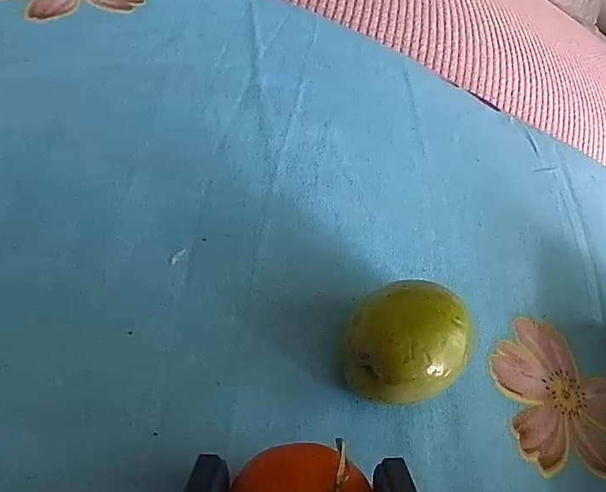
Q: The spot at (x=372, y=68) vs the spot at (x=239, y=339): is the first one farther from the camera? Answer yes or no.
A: yes
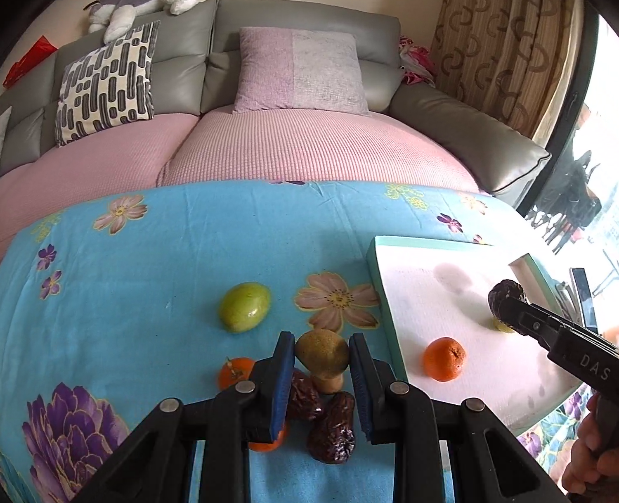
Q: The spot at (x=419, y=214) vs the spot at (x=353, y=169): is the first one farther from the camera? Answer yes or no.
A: no
